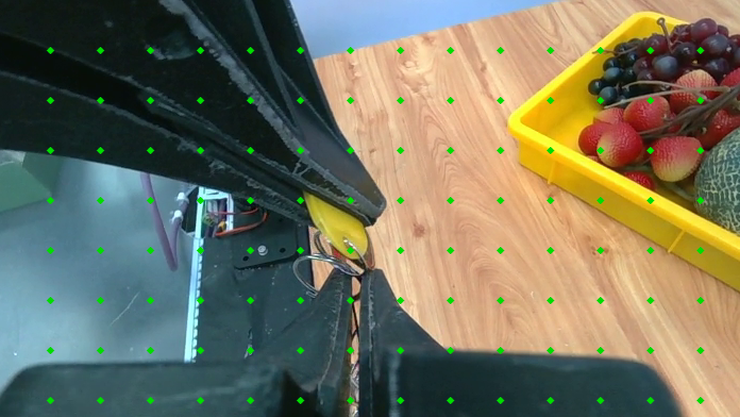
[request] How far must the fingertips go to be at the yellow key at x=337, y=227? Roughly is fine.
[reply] 33 mm.
